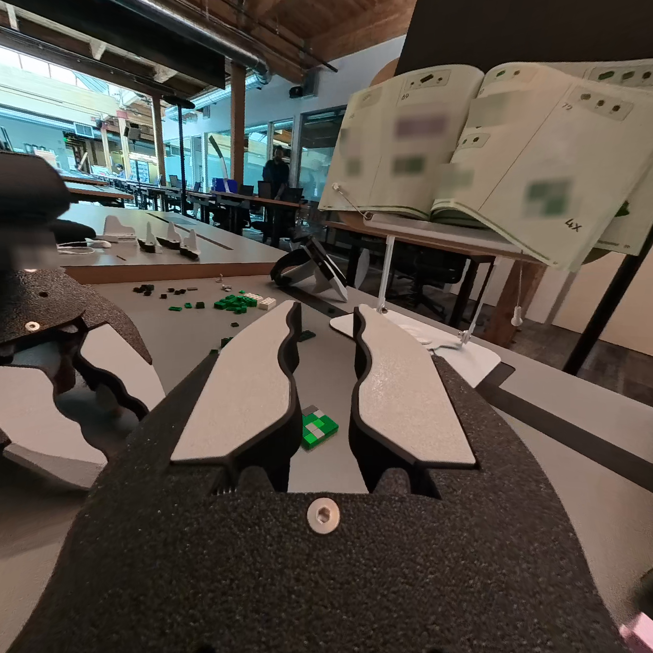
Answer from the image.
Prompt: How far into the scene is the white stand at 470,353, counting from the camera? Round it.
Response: 0.40 meters

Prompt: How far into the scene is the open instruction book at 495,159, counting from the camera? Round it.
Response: 0.28 meters

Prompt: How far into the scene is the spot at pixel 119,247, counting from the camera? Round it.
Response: 0.58 meters

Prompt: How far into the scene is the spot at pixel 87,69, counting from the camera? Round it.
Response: 4.87 meters

